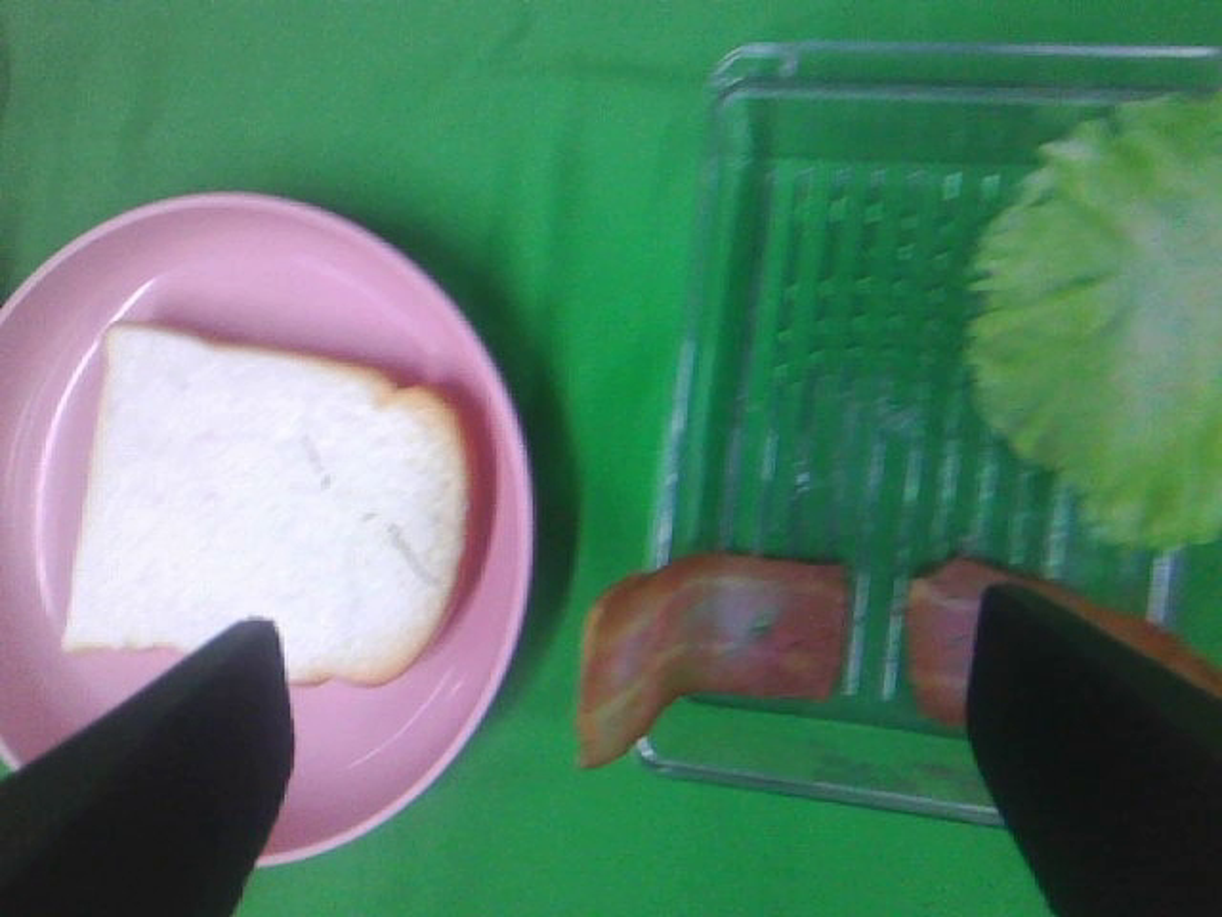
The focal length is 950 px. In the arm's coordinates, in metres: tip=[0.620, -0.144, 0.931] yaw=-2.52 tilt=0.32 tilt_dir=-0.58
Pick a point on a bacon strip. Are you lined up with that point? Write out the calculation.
Bacon strip: at (715, 621)
Going straight down, the gripper lands at: (666, 483)
Offset right in the image ≈ 0.016 m
Offset up in the image ≈ -0.042 m
Image right, in the arm's axes = (cos(yaw), sin(yaw)) = (cos(-2.52), sin(-2.52)) = (-0.813, -0.582)
Image up, in the arm's axes = (-sin(yaw), cos(yaw)) = (0.582, -0.813)
Move = offset right × image right + offset up × image up = 0.016 × (-0.813, -0.582) + (-0.042) × (0.582, -0.813) = (-0.037, 0.025) m
Goal = tip + move = (0.620, -0.144) + (-0.037, 0.025) = (0.583, -0.119) m
Distance to move = √((-0.037)² + 0.025²) = 0.045 m
Lined up (within 0.02 m)? 0.045 ≥ 0.02, so no
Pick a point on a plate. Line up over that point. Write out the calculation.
Plate: at (249, 268)
Going straight down, the gripper lands at: (666, 483)
Offset right in the image ≈ -0.140 m
Offset up in the image ≈ 0.069 m
Image right, in the arm's axes = (cos(yaw), sin(yaw)) = (cos(-2.52), sin(-2.52)) = (-0.813, -0.582)
Image up, in the arm's axes = (-sin(yaw), cos(yaw)) = (0.582, -0.813)
Move = offset right × image right + offset up × image up = -0.140 × (-0.813, -0.582) + 0.069 × (0.582, -0.813) = (0.154, 0.025) m
Goal = tip + move = (0.620, -0.144) + (0.154, 0.025) = (0.774, -0.119) m
Distance to move = √(0.154² + 0.025²) = 0.156 m
Lined up to begin with (within 0.02 m)? 0.156 ≥ 0.02, so no
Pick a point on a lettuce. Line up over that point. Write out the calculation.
Lettuce: at (1096, 325)
Going straight down, the gripper lands at: (666, 483)
Offset right in the image ≈ 0.117 m
Offset up in the image ≈ 0.050 m
Image right, in the arm's axes = (cos(yaw), sin(yaw)) = (cos(-2.52), sin(-2.52)) = (-0.813, -0.582)
Image up, in the arm's axes = (-sin(yaw), cos(yaw)) = (0.582, -0.813)
Move = offset right × image right + offset up × image up = 0.117 × (-0.813, -0.582) + 0.050 × (0.582, -0.813) = (-0.066, -0.109) m
Goal = tip + move = (0.620, -0.144) + (-0.066, -0.109) = (0.554, -0.253) m
Distance to move = √((-0.066)² + (-0.109)²) = 0.127 m
Lined up to begin with (within 0.02 m)? 0.127 ≥ 0.02, so no
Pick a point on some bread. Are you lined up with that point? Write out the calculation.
Bread: at (287, 488)
Going straight down, the gripper lands at: (666, 483)
Offset right in the image ≈ -0.118 m
Offset up in the image ≈ -0.002 m
Image right, in the arm's axes = (cos(yaw), sin(yaw)) = (cos(-2.52), sin(-2.52)) = (-0.813, -0.582)
Image up, in the arm's axes = (-sin(yaw), cos(yaw)) = (0.582, -0.813)
Move = offset right × image right + offset up × image up = -0.118 × (-0.813, -0.582) + (-0.002) × (0.582, -0.813) = (0.095, 0.070) m
Goal = tip + move = (0.620, -0.144) + (0.095, 0.070) = (0.715, -0.074) m
Distance to move = √(0.095² + 0.070²) = 0.118 m
Lined up (within 0.02 m)? 0.118 ≥ 0.02, so no
